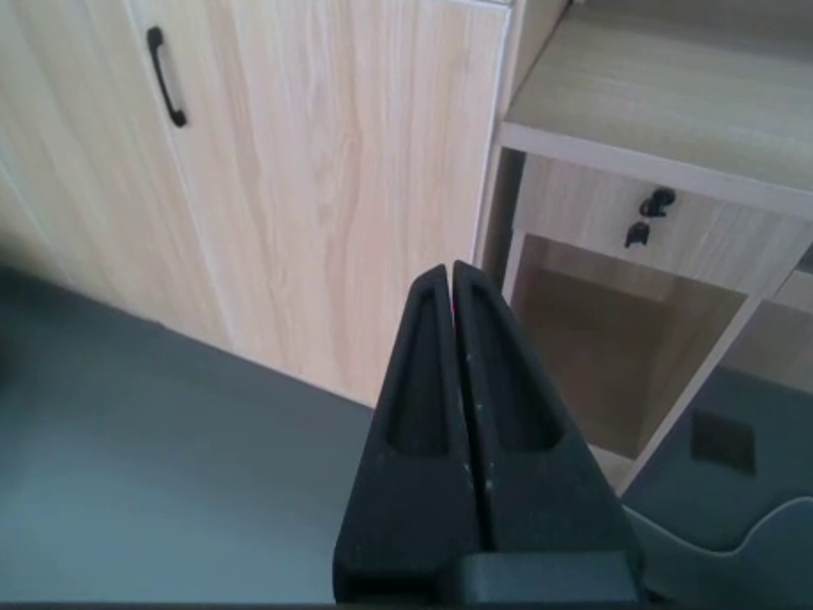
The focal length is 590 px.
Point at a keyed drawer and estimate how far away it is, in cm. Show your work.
Position in the image: (716, 243)
Edge pixels: (520, 194), (796, 262)
Span in the image = √((796 − 520)² + (262 − 194)²) = 284 px
Real span ≈ 24.9 cm
Distance = focal length × real span ÷ span in the image = 590 × 24.9 ÷ 284 = 51.7 cm
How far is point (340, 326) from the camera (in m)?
0.829
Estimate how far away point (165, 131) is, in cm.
69.0
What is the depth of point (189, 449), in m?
0.956
